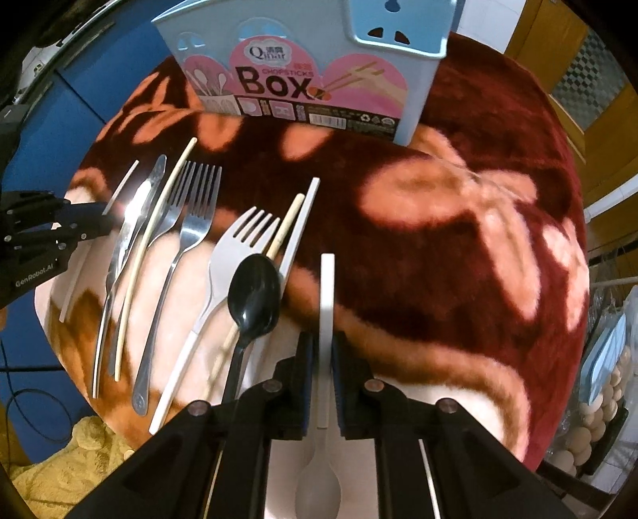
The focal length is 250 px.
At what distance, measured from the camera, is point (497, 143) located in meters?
0.146

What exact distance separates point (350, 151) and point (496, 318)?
13.8cm

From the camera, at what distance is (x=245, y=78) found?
0.384ft

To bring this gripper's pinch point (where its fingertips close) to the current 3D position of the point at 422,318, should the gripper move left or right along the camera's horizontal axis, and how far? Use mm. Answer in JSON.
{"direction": "right", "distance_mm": 53}

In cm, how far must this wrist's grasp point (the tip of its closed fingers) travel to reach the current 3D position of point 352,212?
7.5

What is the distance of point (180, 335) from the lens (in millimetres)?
128

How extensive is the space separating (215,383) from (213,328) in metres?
0.032

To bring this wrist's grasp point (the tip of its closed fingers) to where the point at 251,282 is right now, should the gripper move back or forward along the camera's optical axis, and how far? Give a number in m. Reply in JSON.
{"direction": "back", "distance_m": 0.022}

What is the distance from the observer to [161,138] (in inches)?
6.33

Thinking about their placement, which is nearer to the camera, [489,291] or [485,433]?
[485,433]

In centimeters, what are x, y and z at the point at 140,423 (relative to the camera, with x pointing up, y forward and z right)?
(-10.5, 11.7, -12.9)

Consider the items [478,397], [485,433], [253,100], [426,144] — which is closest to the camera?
[485,433]

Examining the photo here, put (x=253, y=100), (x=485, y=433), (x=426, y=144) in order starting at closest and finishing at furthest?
(x=485, y=433) < (x=253, y=100) < (x=426, y=144)

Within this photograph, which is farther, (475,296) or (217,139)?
(217,139)

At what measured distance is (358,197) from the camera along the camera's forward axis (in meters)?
0.135

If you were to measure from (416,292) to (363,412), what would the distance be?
0.244 ft

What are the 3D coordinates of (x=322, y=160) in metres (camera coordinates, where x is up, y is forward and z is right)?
(0.073, 0.142, 0.002)

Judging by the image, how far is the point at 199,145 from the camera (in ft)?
0.502

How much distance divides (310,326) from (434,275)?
72 mm

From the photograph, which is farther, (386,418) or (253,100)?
(253,100)

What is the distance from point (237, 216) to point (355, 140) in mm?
92

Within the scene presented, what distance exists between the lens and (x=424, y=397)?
0.111m

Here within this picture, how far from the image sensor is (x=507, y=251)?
0.400 ft

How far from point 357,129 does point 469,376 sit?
0.172 m

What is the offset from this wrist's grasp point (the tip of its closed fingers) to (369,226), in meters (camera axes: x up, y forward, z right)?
(0.064, 0.002, 0.027)

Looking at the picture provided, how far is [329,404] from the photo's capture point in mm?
111

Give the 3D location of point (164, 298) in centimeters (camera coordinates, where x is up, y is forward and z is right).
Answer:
(-1.3, 13.3, -9.9)
